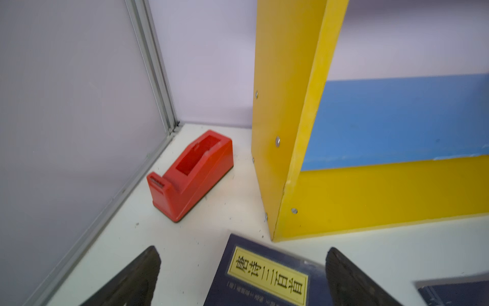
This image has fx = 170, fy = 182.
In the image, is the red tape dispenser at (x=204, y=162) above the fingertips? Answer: Yes
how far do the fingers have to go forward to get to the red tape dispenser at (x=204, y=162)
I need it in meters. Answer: 0.188 meters
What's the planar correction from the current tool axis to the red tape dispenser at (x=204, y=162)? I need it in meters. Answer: Left: 0.062 meters, then down: 0.049 meters
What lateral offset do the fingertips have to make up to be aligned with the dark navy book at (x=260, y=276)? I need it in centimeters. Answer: Right: 2.3 centimeters
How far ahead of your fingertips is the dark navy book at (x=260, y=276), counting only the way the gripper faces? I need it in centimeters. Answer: 6.5 centimeters
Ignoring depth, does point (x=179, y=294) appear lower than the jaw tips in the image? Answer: Yes
